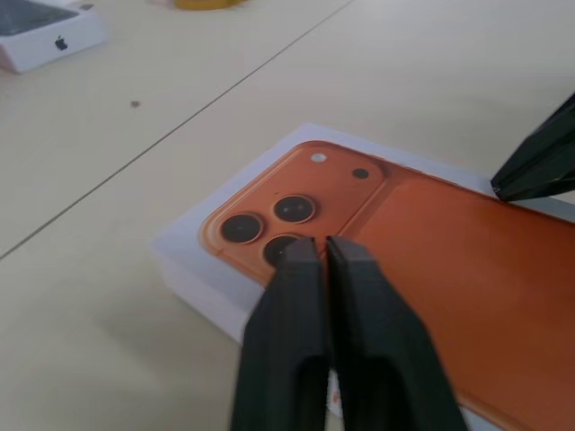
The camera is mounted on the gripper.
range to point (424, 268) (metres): 0.11
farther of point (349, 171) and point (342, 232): point (349, 171)
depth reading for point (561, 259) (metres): 0.11
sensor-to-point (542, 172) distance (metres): 0.12
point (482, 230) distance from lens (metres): 0.12
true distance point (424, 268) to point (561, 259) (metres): 0.05
